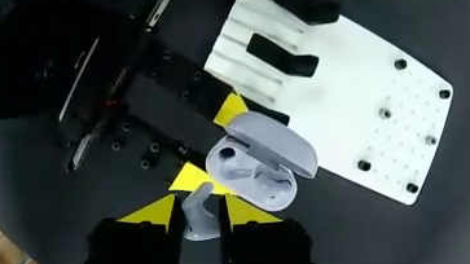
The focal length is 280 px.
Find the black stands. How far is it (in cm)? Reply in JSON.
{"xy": [280, 56], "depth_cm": 25.2}
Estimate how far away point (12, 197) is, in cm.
30.9
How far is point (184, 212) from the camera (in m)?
0.098
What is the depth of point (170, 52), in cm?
14.9
